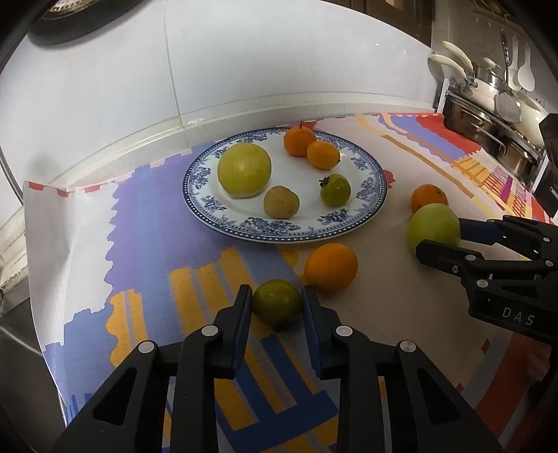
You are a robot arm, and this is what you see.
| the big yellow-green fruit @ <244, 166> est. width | 4.8 centimetres |
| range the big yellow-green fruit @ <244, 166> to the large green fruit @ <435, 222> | 15.8 centimetres |
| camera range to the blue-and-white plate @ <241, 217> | 17.1 centimetres |
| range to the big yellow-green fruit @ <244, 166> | 17.3 centimetres |
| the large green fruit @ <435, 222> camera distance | 12.5 centimetres |
